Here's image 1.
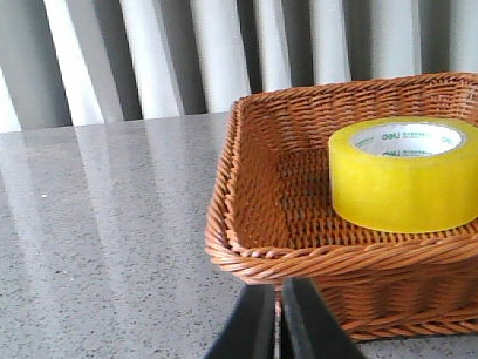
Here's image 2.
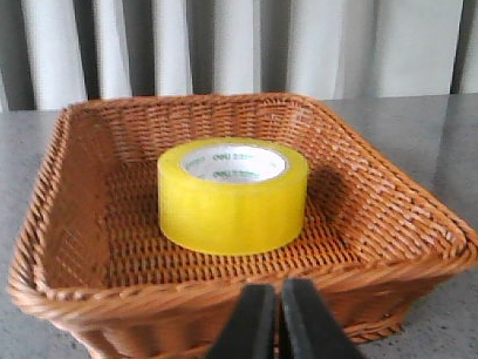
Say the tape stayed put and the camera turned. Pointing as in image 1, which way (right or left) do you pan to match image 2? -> right
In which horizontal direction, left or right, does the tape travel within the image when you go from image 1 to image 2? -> left
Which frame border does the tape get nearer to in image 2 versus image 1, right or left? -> left
